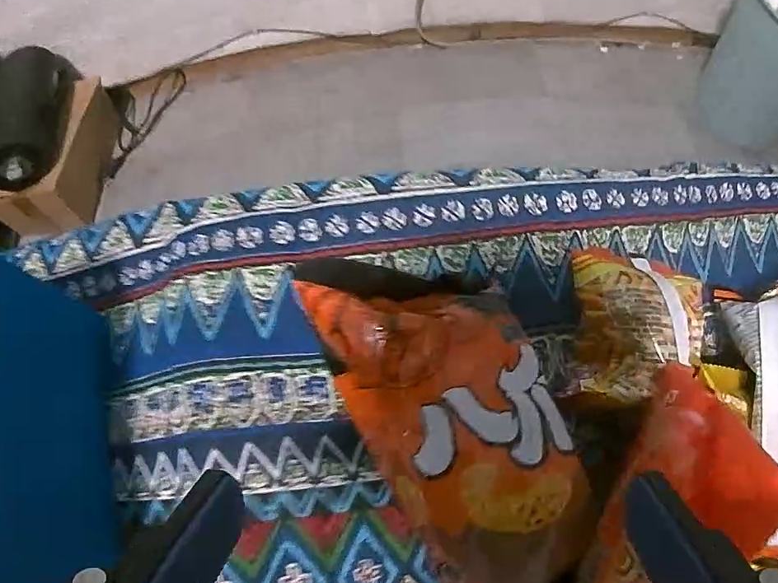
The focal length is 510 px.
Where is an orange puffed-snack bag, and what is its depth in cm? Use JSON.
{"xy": [441, 385], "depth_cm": 16.6}
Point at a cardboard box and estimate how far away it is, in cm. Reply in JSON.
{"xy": [61, 202], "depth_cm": 58.8}
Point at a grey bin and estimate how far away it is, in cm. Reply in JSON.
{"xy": [766, 76], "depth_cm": 56.7}
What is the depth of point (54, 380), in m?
0.187
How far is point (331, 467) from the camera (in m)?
0.221
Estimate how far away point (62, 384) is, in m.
0.192
